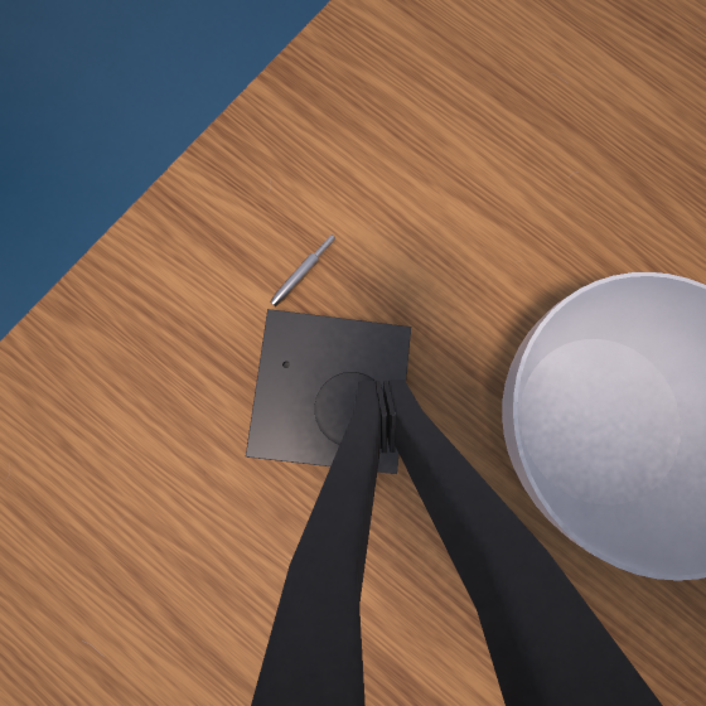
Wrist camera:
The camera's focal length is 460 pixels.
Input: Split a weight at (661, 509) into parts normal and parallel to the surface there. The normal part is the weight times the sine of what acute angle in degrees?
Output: 39 deg
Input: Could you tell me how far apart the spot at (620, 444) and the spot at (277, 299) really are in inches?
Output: 9 inches
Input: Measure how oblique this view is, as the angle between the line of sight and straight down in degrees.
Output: 9 deg
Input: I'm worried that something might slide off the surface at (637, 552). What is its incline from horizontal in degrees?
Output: 71 deg
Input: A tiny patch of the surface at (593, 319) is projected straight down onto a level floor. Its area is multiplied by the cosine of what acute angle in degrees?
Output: 54 deg
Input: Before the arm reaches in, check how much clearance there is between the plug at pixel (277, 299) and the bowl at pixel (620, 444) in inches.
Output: 5 inches
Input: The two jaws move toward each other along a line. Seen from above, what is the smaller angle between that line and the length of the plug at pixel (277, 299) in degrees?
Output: 48 deg
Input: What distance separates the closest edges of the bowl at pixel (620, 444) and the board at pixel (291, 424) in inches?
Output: 2 inches
